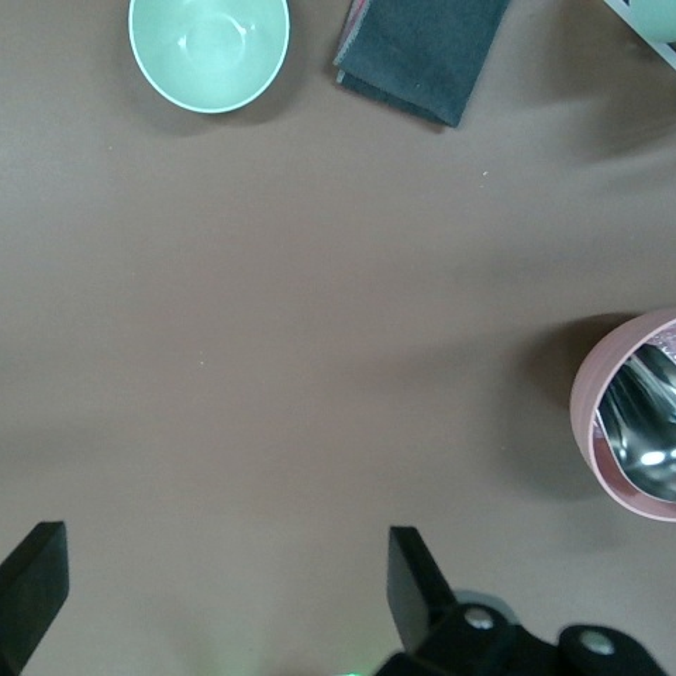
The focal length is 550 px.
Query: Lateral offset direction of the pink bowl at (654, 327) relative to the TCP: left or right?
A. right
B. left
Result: A.
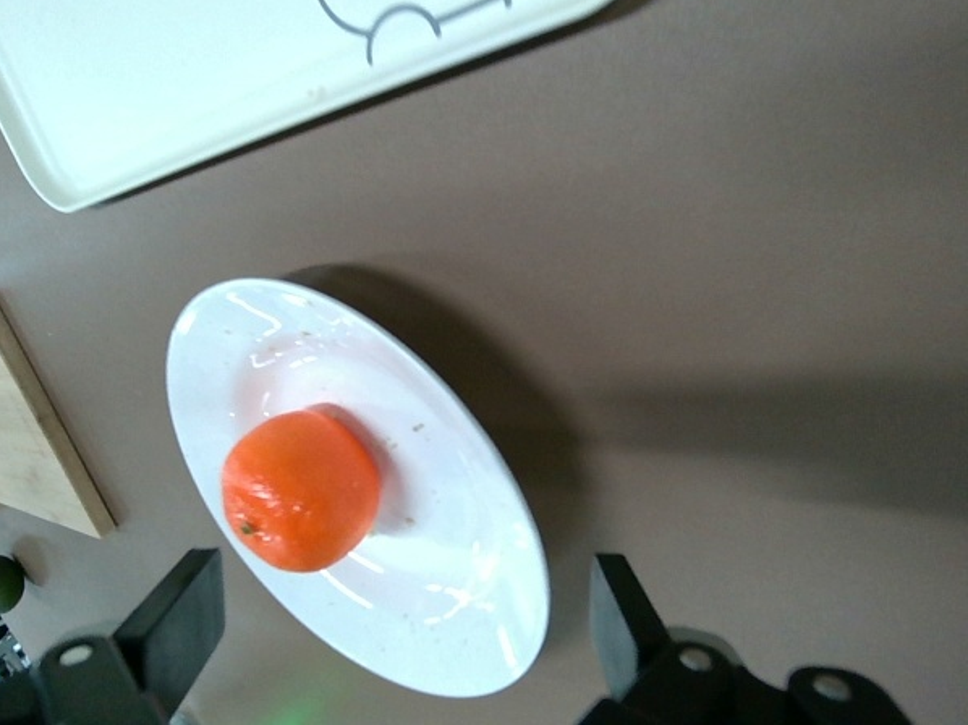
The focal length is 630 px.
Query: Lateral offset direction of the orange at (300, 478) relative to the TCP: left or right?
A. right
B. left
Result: B.
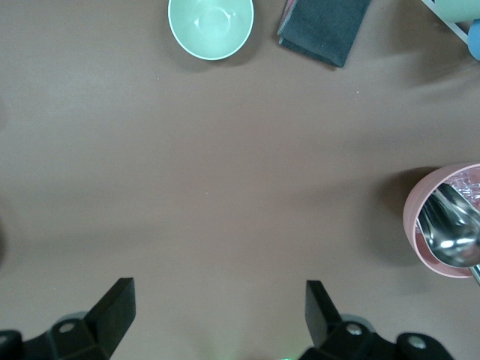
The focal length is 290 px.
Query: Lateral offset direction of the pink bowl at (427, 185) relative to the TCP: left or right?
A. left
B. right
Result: B.
